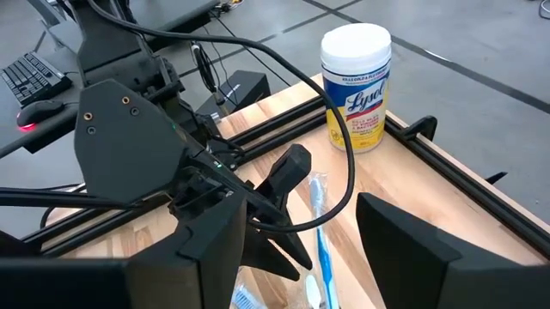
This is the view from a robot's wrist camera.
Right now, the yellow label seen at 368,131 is 44 cm from the gripper tips.
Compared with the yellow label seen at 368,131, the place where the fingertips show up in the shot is lower.
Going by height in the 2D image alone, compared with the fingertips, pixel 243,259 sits lower.
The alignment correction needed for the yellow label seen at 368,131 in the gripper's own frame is 16 cm right and 8 cm down.
